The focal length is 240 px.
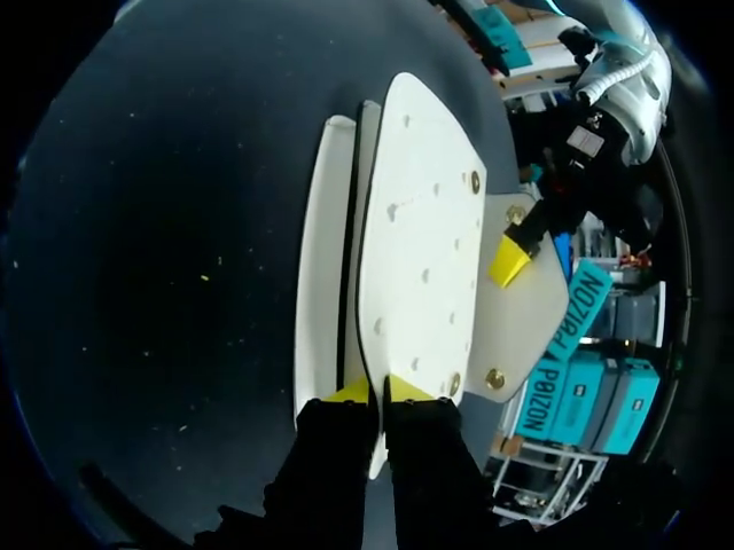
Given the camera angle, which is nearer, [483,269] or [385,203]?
[385,203]

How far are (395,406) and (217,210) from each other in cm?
10.9

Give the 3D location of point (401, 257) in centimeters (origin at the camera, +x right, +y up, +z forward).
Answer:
(1.0, 1.3, 11.2)

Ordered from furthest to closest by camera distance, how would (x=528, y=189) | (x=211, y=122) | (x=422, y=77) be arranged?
(x=528, y=189) → (x=422, y=77) → (x=211, y=122)

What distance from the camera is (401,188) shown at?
0.105 meters

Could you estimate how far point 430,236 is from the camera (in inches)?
4.98

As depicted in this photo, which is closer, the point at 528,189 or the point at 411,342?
the point at 411,342

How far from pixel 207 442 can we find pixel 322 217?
0.444 ft

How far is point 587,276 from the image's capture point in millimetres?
600

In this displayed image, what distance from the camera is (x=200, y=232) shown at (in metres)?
0.081

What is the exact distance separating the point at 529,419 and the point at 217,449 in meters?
1.051

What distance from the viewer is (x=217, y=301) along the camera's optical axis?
0.089m

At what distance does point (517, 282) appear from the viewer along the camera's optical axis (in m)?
0.178

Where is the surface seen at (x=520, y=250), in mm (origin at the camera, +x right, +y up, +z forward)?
(109, 27, 166)

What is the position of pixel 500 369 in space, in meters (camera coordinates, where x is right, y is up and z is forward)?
(0.100, -0.071, 0.176)

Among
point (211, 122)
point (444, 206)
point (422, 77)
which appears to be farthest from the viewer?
point (422, 77)

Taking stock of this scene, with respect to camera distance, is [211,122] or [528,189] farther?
[528,189]

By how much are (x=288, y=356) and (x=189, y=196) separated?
9.1 cm

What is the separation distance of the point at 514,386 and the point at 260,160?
23.2 cm

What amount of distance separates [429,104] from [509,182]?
15.25 inches

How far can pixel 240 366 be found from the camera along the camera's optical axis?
0.096 m

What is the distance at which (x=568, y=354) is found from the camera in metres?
0.643

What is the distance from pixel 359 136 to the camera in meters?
0.124
